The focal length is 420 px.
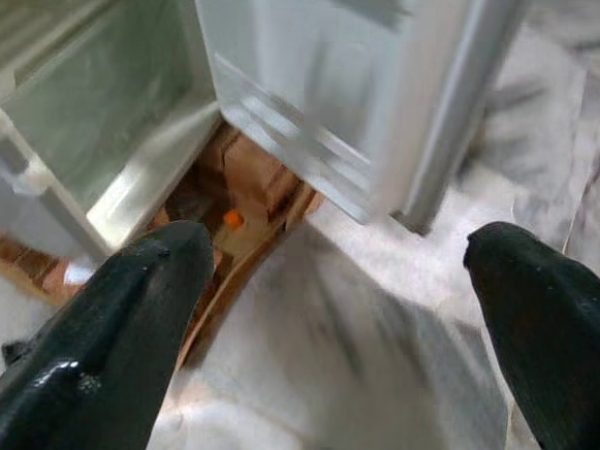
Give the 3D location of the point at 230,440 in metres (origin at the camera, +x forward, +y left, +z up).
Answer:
(0.766, 0.125, -0.389)

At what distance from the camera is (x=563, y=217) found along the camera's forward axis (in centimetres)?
101.1

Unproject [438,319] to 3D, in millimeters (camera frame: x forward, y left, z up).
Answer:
(879, -289, -197)

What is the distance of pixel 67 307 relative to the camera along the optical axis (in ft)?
0.211

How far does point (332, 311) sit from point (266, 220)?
24.8 centimetres

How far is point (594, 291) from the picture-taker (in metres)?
0.068

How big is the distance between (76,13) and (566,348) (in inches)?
26.00

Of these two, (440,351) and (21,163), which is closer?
(21,163)

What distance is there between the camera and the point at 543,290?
2.91 inches

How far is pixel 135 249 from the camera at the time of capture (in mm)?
76

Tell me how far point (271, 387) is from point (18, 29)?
0.696 m

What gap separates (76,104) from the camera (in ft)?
1.956

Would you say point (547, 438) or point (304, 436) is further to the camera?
point (304, 436)

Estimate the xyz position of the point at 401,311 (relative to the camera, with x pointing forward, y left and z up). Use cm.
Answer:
(88.9, -21.3, -18.2)

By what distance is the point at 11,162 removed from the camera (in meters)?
0.426

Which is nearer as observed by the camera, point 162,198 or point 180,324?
point 180,324

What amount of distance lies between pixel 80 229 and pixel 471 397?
74.2cm

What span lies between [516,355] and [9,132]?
475 mm

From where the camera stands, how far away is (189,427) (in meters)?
0.776

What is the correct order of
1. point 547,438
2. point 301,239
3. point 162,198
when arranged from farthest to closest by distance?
point 301,239 > point 162,198 > point 547,438

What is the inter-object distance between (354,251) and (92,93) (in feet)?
1.987

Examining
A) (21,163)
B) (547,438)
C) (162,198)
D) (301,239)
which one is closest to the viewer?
(547,438)

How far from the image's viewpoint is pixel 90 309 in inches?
2.47
